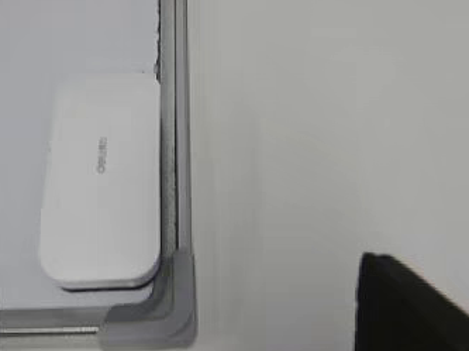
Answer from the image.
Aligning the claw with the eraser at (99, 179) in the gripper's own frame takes 1.4in to the left and 3.5in down.
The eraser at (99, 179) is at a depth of 14.5in.
